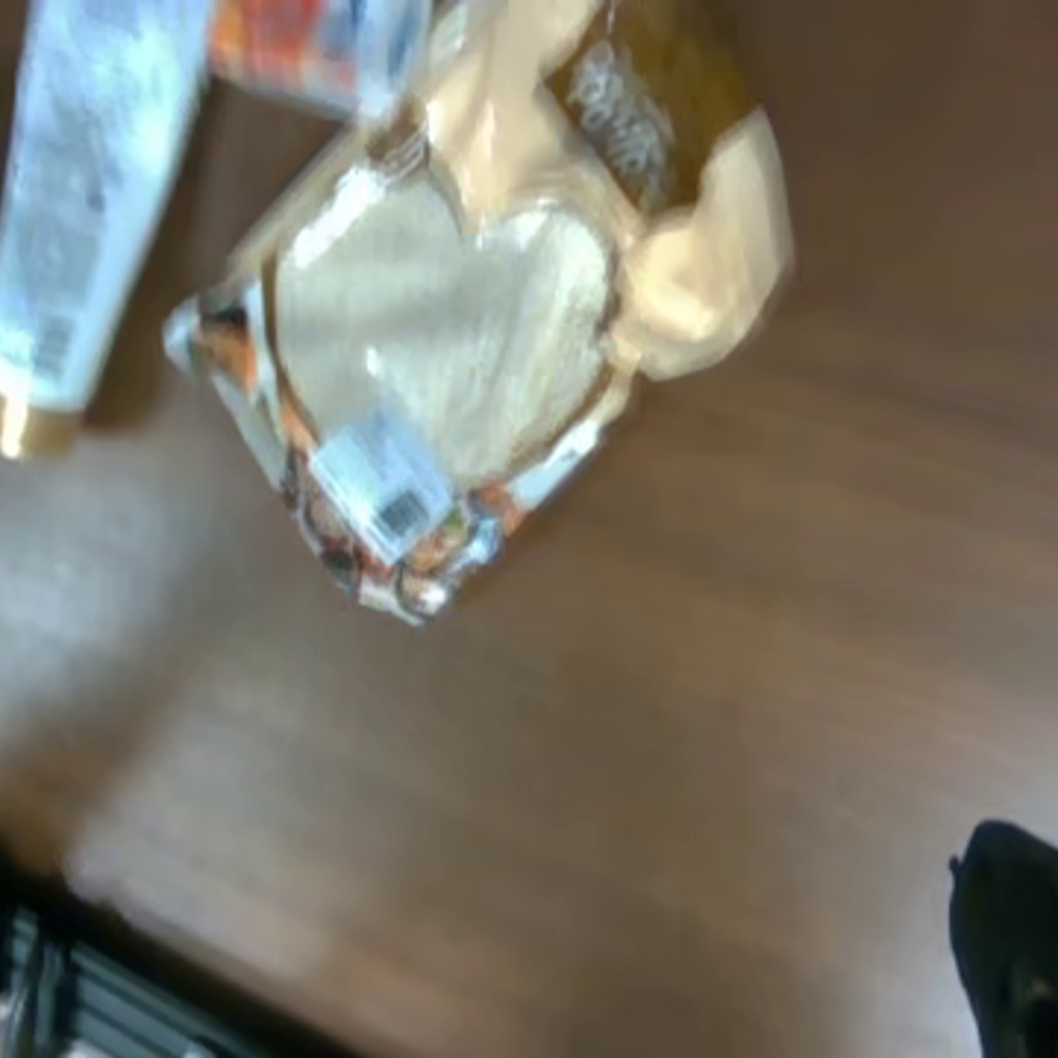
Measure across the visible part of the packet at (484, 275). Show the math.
True span ≈ 20.8 cm
Endpoints: (264, 471), (728, 59)
Span in pixels = √((728 - 264)² + (471 - 59)²) = 621 px
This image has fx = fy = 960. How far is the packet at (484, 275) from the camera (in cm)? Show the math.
Distance from the camera = focal length × true span / span in pixels = 960 × 20.8 / 621 = 32.2 cm
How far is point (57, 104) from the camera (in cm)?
34.7
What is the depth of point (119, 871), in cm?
47.2
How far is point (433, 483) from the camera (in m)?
0.331
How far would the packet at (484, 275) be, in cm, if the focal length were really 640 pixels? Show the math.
Distance from the camera = focal length × true span / span in pixels = 640 × 20.8 / 621 = 21.4 cm
